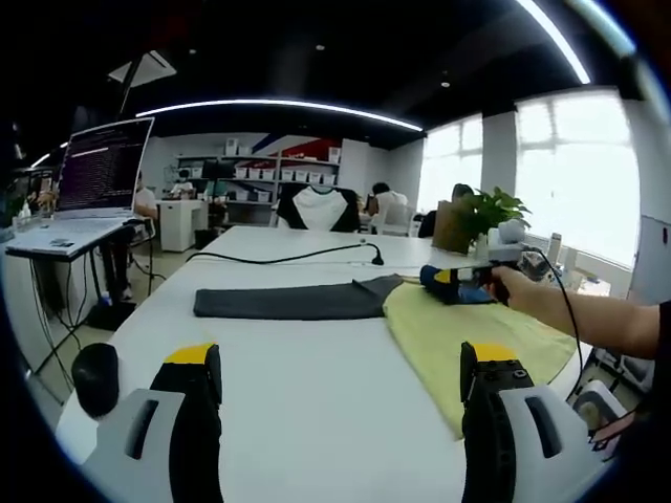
Can you measure the shirt seen at column 460, row 330 to the point at column 260, row 319? [cm] Round it. Digits only.
31
How far off is the shirt seen at column 460, row 330 from whoever took this picture? [cm] Round it. Digits only.
31
Quick check: how far is the dark template seen at column 295, row 303 from the white table seen at column 314, row 366? [cm] Round it. Digits only.
15
Is the white table seen at column 314, row 366 farther from the camera than the dark template seen at column 295, row 303? (yes/no)
no
Check if the point at column 327, row 435 is closer to camera than the point at column 212, row 197. (yes/no)
yes
